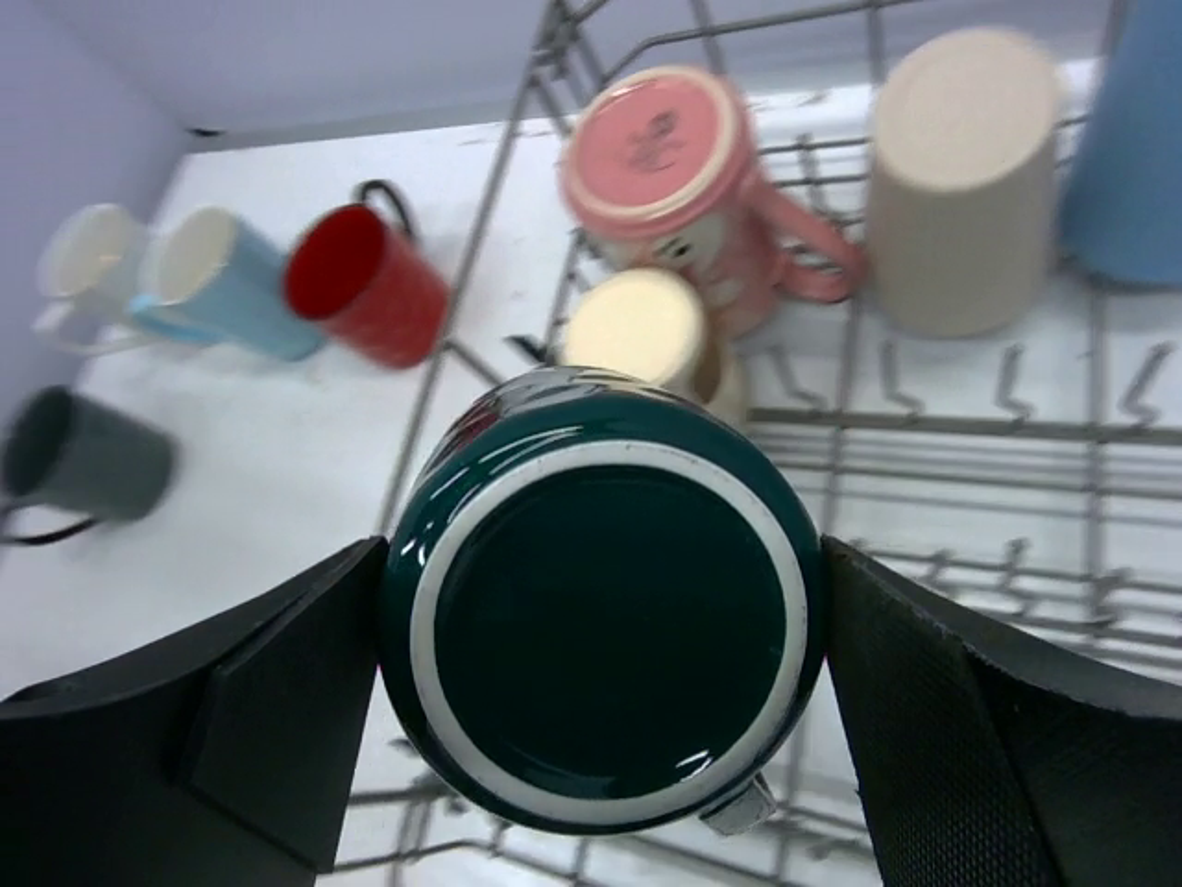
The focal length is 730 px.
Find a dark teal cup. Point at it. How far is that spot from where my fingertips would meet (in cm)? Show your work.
Where the fingertips would meet: at (598, 542), depth ≈ 14.9 cm
Dark teal cup: at (604, 608), depth ≈ 12.3 cm
Ahead = object depth − fingertip depth = 12.3 − 14.9 = -2.6 cm
Right of the fingertips ≈ 0.1 cm
Down from the fingertips ≈ 0.8 cm
Straight-line distance = √(ahead² + right² + down²) = √((-2.6)² + 0.1² + 0.8²) = 2.7 cm
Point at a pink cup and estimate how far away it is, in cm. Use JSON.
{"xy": [667, 185], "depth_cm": 29.8}
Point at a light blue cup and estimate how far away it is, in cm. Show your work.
Location: (1121, 207)
Edges: (1121, 39), (1121, 279)
Size in pixels = 279 − 39 = 240 px
True size ≈ 10.0 cm
Distance = focal length × true size / size in pixels = 730 × 10.0 / 240 = 30.4 cm
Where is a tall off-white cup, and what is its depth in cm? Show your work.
Location: (966, 111)
Edges: (871, 176), (1053, 187)
Size in pixels = √((1053 − 871)² + (187 − 176)²) = 182 px
True size ≈ 6.4 cm
Distance = focal length × true size / size in pixels = 730 × 6.4 / 182 = 25.7 cm
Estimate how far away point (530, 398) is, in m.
0.135
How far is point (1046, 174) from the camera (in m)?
0.250
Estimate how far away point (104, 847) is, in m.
0.067
